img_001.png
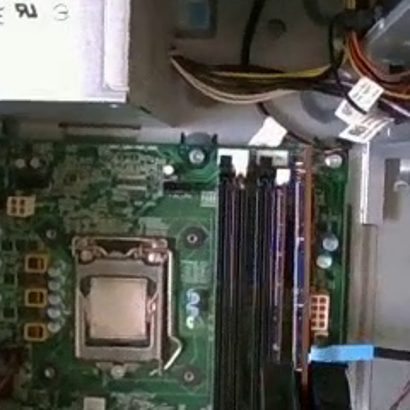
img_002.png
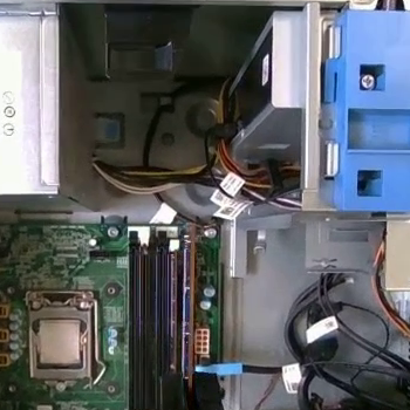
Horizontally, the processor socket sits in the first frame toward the left.
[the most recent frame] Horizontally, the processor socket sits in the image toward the left.
